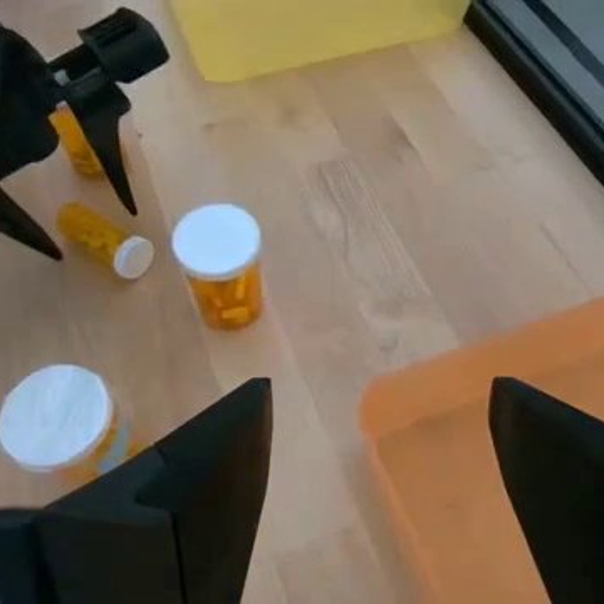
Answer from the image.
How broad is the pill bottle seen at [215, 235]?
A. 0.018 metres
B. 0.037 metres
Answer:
B
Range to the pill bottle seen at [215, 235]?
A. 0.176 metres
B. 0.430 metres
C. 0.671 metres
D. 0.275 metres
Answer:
D
